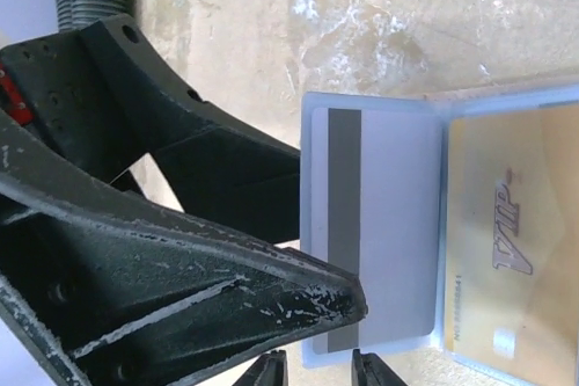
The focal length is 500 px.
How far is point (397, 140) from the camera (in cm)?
17.9
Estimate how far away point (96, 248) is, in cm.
13.4
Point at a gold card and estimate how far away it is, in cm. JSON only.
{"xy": [520, 153], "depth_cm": 15.7}
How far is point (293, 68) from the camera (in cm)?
27.4
